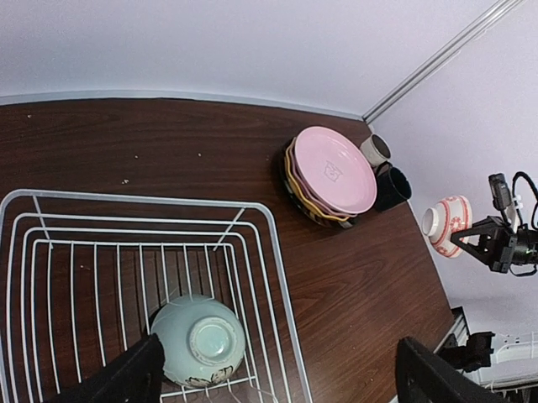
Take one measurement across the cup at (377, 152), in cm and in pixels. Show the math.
Physical span ≈ 7.0 cm
Edges: (367, 138), (384, 162)
Apparent span = √((384 − 367)² + (162 − 138)²) = 29 px
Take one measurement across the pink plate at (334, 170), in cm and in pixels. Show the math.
Physical span ≈ 19.8 cm
Edges: (299, 134), (371, 205)
Apparent span = √((371 − 299)² + (205 − 134)²) = 101 px
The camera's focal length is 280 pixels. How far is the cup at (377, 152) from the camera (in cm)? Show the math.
Depth = focal length × physical span ÷ apparent span = 280 × 7.0 ÷ 29 = 67.6 cm
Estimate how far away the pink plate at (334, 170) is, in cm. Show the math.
Depth = focal length × physical span ÷ apparent span = 280 × 19.8 ÷ 101 = 54.9 cm
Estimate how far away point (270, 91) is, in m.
0.628
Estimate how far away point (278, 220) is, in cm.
50.1
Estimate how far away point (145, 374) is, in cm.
7.8
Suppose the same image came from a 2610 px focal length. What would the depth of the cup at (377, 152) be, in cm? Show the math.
Depth = focal length × physical span ÷ apparent span = 2610 × 7.0 ÷ 29 = 630.0 cm
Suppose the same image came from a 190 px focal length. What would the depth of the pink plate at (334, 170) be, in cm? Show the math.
Depth = focal length × physical span ÷ apparent span = 190 × 19.8 ÷ 101 = 37.2 cm
